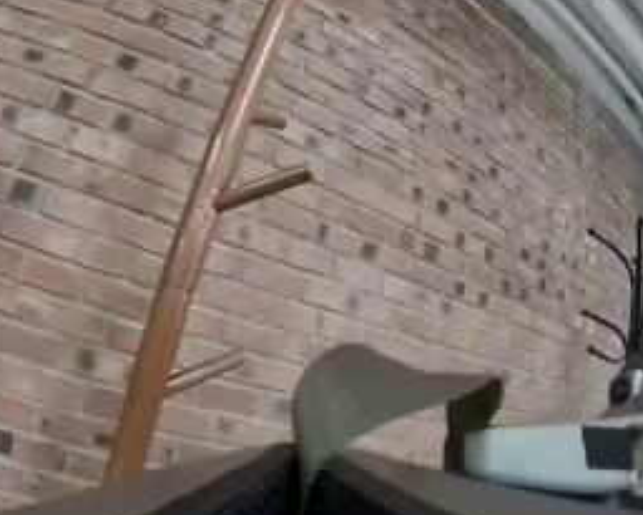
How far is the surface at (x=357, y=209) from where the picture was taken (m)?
roughly 0.799 m

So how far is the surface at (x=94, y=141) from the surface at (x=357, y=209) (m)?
roughly 0.528 m

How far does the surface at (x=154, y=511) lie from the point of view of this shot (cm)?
roughly 5.8 cm

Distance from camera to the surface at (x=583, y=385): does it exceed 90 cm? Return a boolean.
true

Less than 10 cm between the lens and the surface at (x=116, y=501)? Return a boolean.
true

